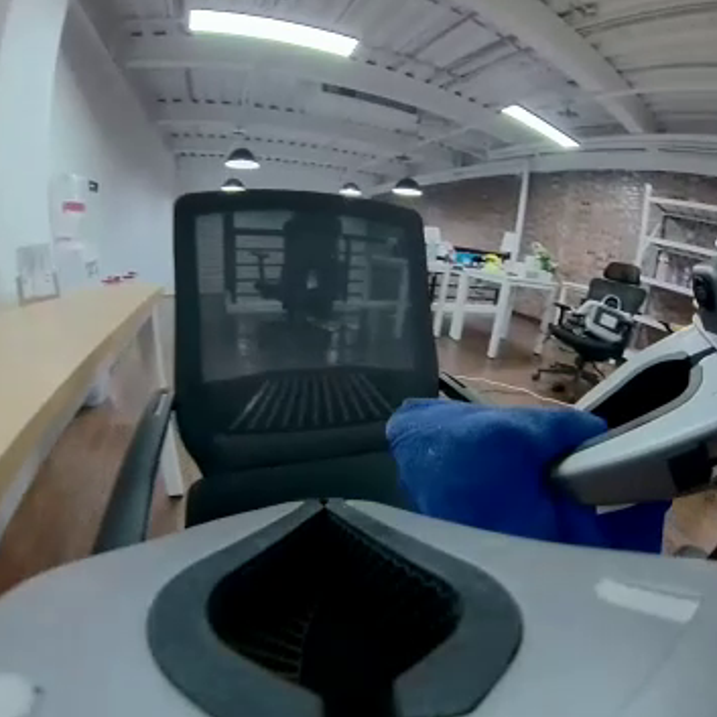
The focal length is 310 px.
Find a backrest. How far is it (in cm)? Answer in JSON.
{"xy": [303, 315], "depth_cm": 54.4}
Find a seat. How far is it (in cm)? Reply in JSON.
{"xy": [596, 330], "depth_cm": 182.9}
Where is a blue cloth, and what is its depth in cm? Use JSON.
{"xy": [470, 462], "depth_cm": 14.4}
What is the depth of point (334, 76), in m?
2.698
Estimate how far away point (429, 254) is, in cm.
300.2
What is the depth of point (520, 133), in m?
3.384
